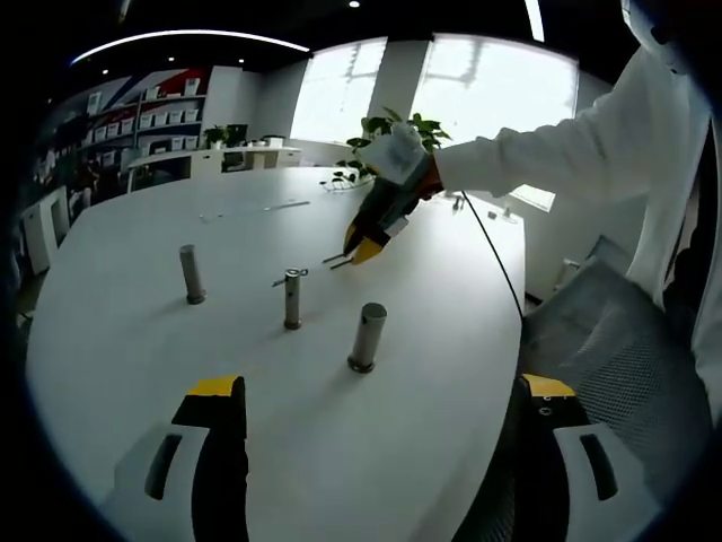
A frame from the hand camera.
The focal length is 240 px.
the depth at pixel <342, 481> in meters?
~0.116 m

From the camera, how far is pixel <449, 105> in meters?
~2.048 m

Which is at a greater distance from the camera, pixel <433, 106> or pixel <258, 338>?
pixel <433, 106>

Range to pixel <280, 356> in meters?
~0.197 m

